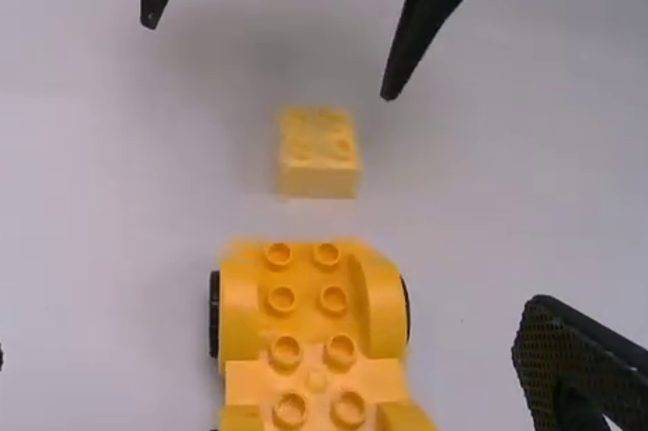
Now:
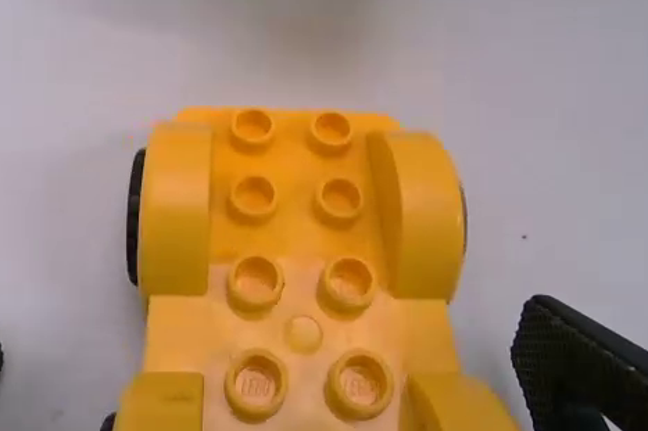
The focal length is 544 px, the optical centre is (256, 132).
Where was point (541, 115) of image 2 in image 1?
[473, 231]
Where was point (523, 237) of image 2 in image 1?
[459, 318]
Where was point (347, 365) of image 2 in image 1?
[342, 398]
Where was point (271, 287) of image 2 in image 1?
[295, 354]
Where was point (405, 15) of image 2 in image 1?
[378, 159]
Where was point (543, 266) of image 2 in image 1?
[471, 338]
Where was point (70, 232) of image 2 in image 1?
[163, 323]
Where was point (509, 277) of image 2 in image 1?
[449, 346]
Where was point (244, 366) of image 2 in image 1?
[283, 401]
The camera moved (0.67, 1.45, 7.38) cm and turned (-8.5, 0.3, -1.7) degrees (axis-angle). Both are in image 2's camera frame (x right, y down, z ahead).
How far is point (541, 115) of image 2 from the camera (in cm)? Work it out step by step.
Same point in image 1: (473, 231)
Lens distortion: small
With the camera's turn undone = (473, 231) rotated by (8.5, -0.3, 1.7) degrees = (464, 155)
Shift in x = 464 - 541 = -77 px
Pixels from centre = 464 - 256 = 208 px
Depth = (focal length * move right - pixels from centre * move ahead) / shift = (544 * 0.67 - 208 * 7.38) / (-77) = (364.48 - 1535.04) / (-77) = -1170.56 / (-77) = 15.2 cm
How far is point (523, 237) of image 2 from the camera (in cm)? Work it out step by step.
Same point in image 1: (459, 318)
Lens distortion: small
With the camera's turn undone = (459, 318) rotated by (8.5, -0.3, 1.7) degrees = (444, 237)
Shift in x = 444 - 523 = -79 px
Pixels from centre = 444 - 256 = 188 px
Depth = (focal length * move right - pixels from centre * move ahead) / shift = (544 * 0.67 - 188 * 7.38) / (-79) = (364.48 - 1387.44) / (-79) = -1022.96 / (-79) = 12.9 cm
